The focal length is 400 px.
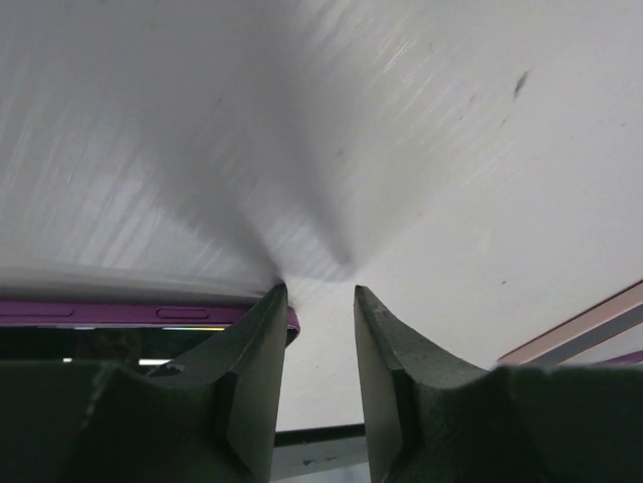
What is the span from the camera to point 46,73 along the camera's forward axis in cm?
6.9

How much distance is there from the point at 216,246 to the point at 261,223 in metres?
0.015

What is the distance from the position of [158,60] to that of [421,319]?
0.577 feet

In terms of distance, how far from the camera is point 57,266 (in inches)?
4.13

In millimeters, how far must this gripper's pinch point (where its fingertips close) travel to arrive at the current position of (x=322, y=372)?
99

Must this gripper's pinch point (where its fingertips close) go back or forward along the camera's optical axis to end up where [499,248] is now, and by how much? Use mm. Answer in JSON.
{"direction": "forward", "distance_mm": 20}

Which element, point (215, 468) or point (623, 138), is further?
point (623, 138)

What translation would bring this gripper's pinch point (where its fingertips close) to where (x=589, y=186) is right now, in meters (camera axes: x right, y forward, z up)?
(0.104, 0.000, 0.041)

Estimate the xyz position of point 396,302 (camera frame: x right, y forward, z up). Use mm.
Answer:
(34, 183, -25)

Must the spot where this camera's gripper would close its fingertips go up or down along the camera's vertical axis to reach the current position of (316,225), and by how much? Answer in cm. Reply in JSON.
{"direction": "up", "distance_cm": 2.4}

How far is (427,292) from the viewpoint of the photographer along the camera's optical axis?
0.605 ft

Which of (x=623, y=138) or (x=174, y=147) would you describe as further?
(x=623, y=138)

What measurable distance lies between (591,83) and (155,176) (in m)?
0.117

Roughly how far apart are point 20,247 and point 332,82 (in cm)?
8.6

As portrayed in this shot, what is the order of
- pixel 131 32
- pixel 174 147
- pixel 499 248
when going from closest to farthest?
pixel 131 32 → pixel 174 147 → pixel 499 248

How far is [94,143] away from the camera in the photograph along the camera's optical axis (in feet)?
0.266

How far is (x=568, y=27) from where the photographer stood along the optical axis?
9.1cm

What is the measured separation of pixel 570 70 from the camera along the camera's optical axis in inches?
3.98

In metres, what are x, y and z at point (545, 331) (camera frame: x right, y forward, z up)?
(0.173, 0.305, -0.065)

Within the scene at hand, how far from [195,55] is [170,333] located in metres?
0.091

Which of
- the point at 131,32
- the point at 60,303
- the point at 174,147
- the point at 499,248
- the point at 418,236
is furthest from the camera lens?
the point at 499,248

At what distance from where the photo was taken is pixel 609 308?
282 millimetres

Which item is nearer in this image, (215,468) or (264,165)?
(215,468)

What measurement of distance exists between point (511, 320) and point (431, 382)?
0.225m

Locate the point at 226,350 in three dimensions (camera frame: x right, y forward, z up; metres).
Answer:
(-0.021, 0.086, -0.022)

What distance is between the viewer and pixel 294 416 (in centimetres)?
29.4

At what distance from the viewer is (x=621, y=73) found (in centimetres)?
10.7
